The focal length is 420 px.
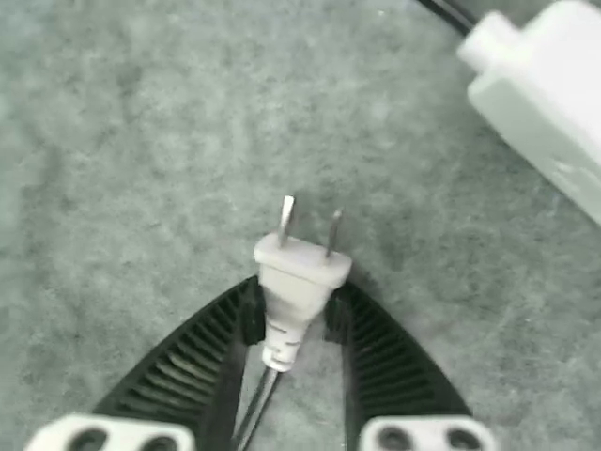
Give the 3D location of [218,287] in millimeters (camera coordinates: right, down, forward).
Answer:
(-27, 18, 126)

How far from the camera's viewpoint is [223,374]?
0.089 m

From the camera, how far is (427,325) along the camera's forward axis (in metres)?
0.118

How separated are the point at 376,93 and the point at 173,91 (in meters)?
0.055

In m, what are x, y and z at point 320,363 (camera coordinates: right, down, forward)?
(0.003, 0.041, 0.126)

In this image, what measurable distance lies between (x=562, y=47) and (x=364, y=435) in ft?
0.250

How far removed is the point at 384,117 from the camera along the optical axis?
0.109 m

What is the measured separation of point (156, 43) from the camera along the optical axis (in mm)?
113

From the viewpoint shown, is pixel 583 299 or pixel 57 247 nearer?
pixel 583 299

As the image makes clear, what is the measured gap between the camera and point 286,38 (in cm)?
10.8

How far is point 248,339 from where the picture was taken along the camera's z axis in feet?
0.370

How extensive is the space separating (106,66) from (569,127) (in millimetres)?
113

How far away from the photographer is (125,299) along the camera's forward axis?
0.131 m

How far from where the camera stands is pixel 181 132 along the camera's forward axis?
117mm

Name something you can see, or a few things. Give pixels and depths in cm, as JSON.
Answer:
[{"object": "white plug", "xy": [300, 258], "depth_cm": 10.7}, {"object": "white socket block", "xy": [545, 85], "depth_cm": 7.7}]

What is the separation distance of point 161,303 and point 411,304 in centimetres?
7.5
